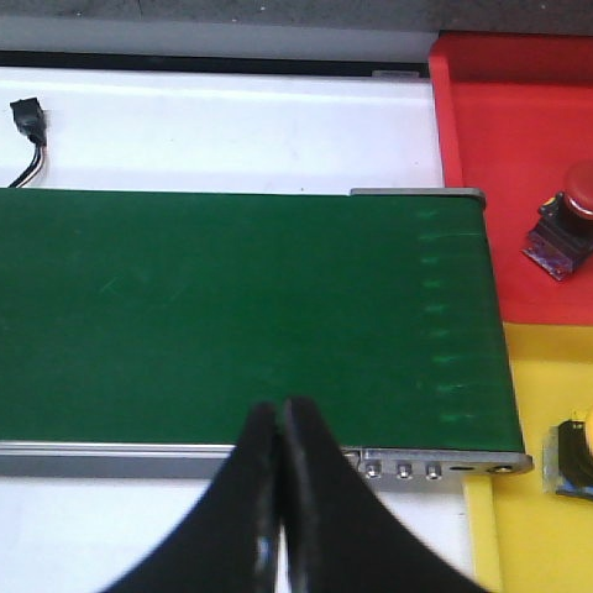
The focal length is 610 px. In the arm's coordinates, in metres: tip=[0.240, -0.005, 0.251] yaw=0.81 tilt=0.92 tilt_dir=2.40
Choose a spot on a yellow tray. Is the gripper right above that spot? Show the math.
Yellow tray: pixel (562, 544)
Where the gripper would land: (303, 588)
Offset right in the image ≈ 0.138 m
Offset up in the image ≈ 0.019 m
Image right, in the arm's axes = (cos(yaw), sin(yaw)) = (cos(0.81), sin(0.81)) = (0.689, 0.724)
Image up, in the arm's axes = (-sin(yaw), cos(yaw)) = (-0.724, 0.689)
Move = offset right * image right + offset up * image up = 0.138 * (0.689, 0.724) + 0.019 * (-0.724, 0.689) = (0.081, 0.113) m
Target = tip + move = (0.240, -0.005) + (0.081, 0.113) = (0.321, 0.108) m
Length of the move = sqrt(0.081^2 + 0.113^2) = 0.139 m
Lined up (within 0.02 m)? 0.139 >= 0.02, so no
